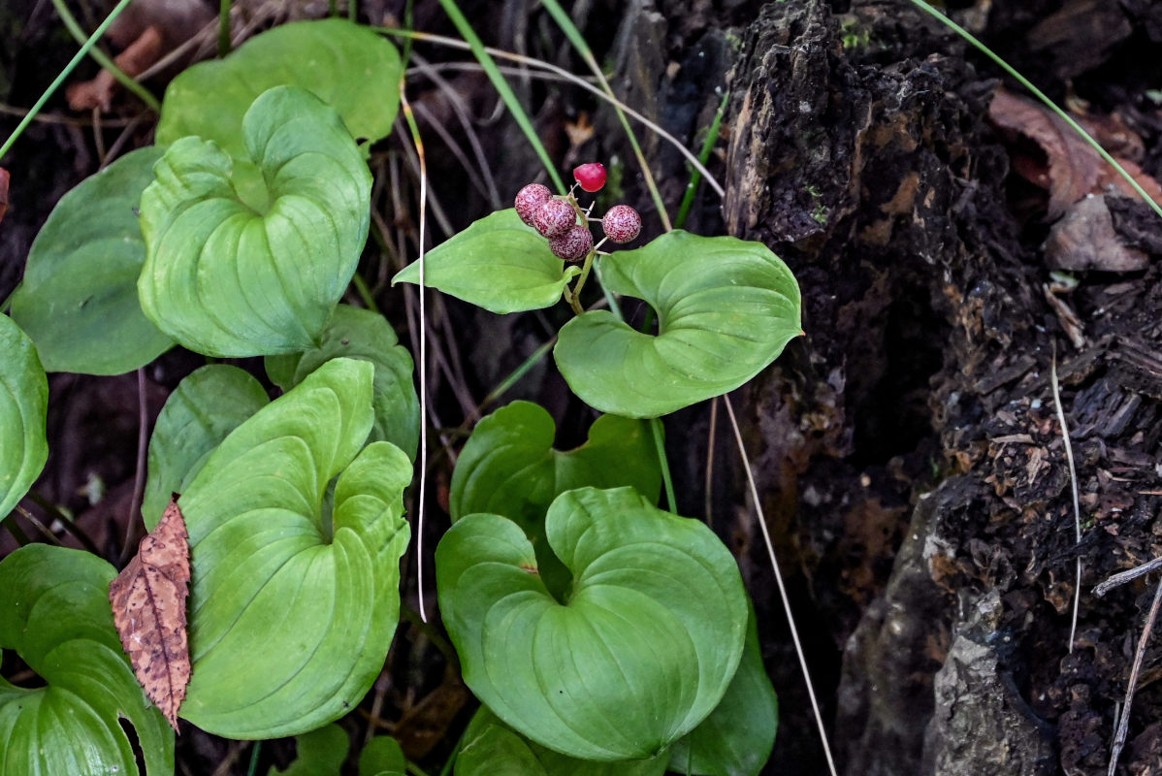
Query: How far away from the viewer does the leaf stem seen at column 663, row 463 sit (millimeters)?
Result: roughly 222mm
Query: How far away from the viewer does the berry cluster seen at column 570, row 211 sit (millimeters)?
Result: roughly 192mm
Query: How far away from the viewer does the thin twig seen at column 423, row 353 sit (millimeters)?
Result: roughly 213mm
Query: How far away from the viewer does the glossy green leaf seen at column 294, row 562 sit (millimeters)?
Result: roughly 191mm
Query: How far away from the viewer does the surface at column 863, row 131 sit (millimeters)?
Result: roughly 212mm
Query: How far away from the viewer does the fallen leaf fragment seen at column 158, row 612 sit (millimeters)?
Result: roughly 192mm
